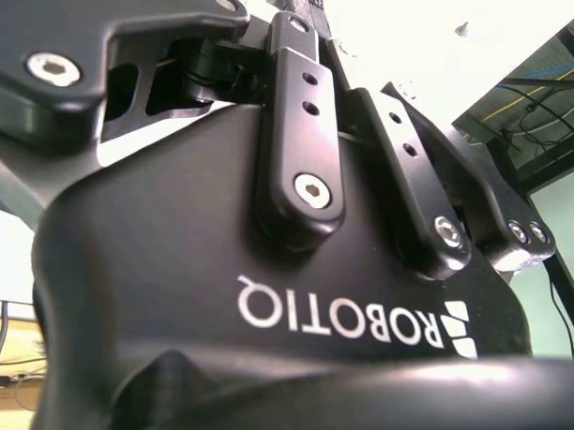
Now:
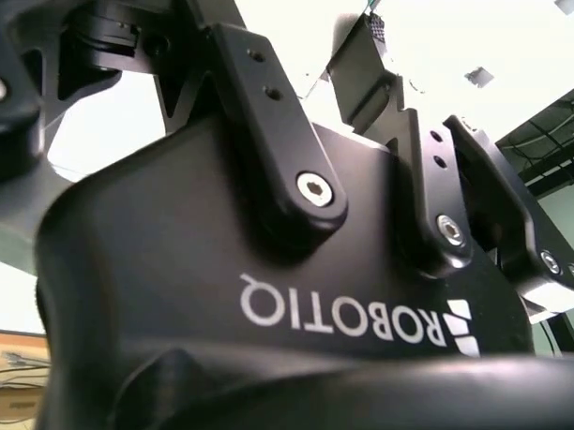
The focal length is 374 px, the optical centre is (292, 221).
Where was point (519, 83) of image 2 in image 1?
[504, 36]
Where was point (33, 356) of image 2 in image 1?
hidden
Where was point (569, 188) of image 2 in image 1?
out of view
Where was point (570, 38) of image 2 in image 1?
out of view
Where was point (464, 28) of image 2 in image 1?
out of view
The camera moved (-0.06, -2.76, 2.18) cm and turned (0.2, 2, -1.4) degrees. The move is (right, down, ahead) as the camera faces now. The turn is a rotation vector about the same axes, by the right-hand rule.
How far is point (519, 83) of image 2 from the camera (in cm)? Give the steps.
Same point in image 1: (504, 36)
Lens distortion: small
With the camera's turn undone = (504, 36) rotated by (-0.2, -2, 1.4) degrees = (491, 46)
Disparity in y = 46 - 83 = -37 px
Pixels from centre = 46 - 221 = -175 px
Depth = (focal length * move down - pixels from centre * move ahead) / disparity = (374 * (-2.76) - (-175) * 2.18) / (-37) = (-1032.24 - (-381.5)) / (-37) = -650.74 / (-37) = 17.6 cm
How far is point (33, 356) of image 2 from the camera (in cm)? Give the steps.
Same point in image 1: hidden, so can't triangulate
Estimated depth ~ 95.2 cm
